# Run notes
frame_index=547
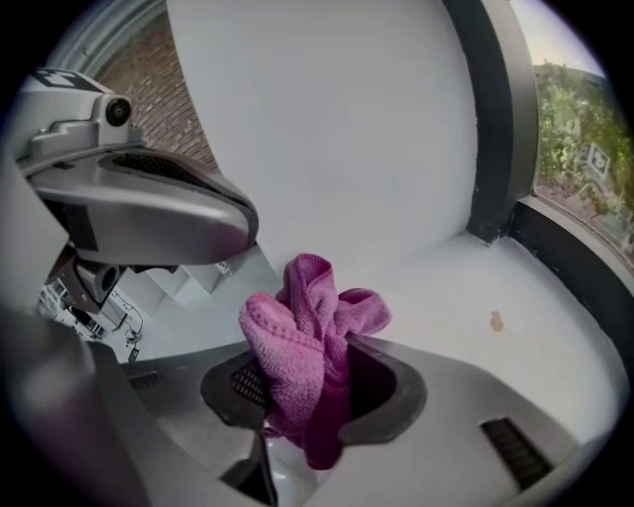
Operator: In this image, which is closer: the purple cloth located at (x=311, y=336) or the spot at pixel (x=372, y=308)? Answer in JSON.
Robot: {"result": "purple cloth located at (x=311, y=336)"}
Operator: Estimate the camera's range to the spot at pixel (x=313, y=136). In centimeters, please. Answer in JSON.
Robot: {"result_cm": 8.8}
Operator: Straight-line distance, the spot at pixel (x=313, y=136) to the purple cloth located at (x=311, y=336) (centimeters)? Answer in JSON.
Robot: {"result_cm": 12.7}
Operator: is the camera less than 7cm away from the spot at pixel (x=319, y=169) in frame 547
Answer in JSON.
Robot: {"result": false}
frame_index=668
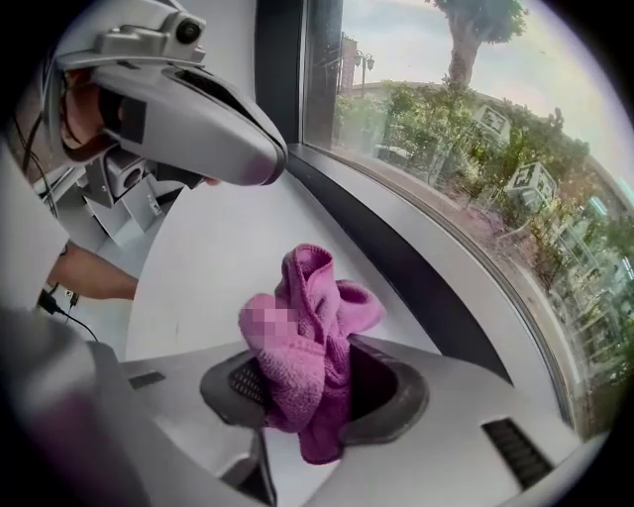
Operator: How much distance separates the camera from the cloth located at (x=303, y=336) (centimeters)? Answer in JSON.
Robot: {"result_cm": 6.6}
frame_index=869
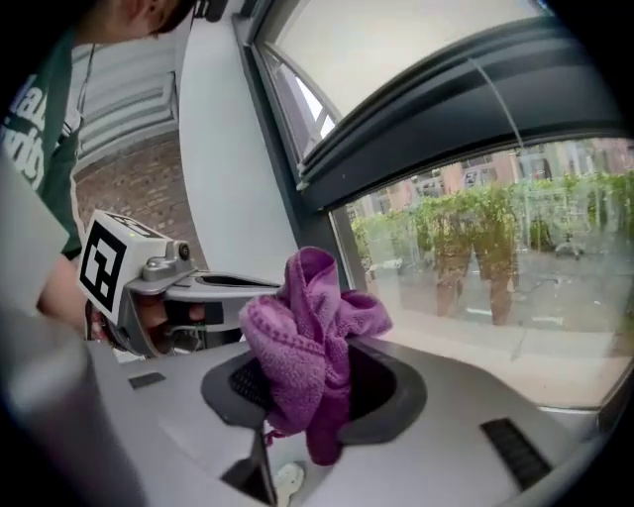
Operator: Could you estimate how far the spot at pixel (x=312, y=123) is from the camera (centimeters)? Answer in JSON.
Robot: {"result_cm": 39.1}
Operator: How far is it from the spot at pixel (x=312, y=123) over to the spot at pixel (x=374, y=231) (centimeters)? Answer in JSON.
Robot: {"result_cm": 40.5}
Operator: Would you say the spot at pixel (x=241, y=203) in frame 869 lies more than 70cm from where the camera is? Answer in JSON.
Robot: {"result": false}
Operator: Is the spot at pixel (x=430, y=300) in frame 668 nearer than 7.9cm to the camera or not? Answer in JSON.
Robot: {"result": false}
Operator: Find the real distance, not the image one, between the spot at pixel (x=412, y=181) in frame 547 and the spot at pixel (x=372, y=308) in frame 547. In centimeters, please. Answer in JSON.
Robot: {"result_cm": 11.7}
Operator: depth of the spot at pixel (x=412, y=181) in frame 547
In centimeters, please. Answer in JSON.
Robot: {"result_cm": 11.3}
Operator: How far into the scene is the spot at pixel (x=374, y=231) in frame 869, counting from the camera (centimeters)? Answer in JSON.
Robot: {"result_cm": 39.4}
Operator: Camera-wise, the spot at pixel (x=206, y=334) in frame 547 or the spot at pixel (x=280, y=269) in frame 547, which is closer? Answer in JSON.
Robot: {"result": "spot at pixel (x=280, y=269) in frame 547"}
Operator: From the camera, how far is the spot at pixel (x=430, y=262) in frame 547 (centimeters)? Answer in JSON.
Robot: {"result_cm": 14.3}
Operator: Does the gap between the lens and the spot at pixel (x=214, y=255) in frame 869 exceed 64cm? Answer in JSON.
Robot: {"result": false}
